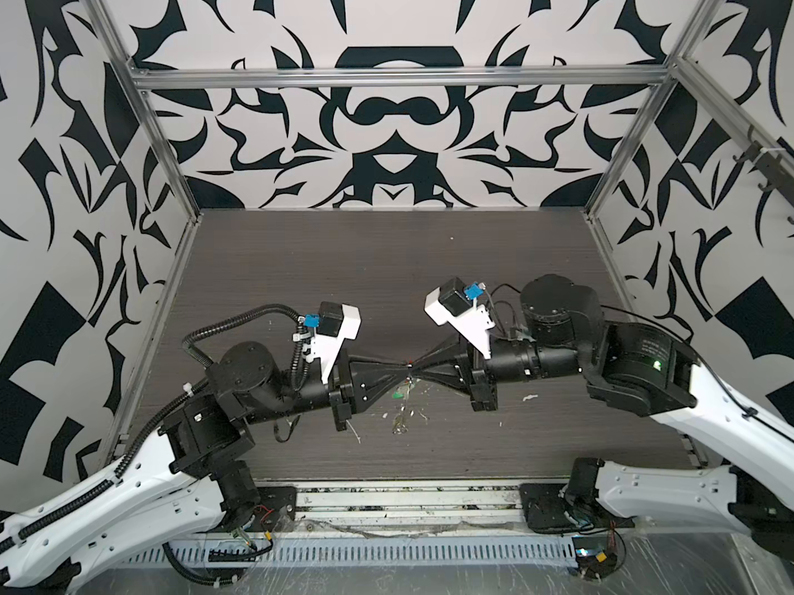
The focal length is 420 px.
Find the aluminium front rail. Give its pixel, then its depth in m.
(416, 507), 0.768 m
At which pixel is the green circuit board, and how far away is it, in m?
(595, 556), 0.711 m
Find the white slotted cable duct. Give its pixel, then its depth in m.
(541, 550), 0.717 m
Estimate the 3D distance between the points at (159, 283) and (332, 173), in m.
0.55
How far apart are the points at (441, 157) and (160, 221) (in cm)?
76.1
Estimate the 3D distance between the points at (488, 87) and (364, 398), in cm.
78.6
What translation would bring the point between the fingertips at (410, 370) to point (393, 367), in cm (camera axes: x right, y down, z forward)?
-2.2, -0.6, -0.7
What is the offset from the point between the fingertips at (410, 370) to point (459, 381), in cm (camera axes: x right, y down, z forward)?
5.6, 0.5, -2.8
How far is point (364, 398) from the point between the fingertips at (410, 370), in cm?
6.7
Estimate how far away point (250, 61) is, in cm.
94.5
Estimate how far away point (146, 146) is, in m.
1.07
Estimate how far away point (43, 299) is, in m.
0.71
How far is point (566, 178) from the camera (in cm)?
119.5
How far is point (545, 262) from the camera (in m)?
1.13
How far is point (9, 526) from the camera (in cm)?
42.7
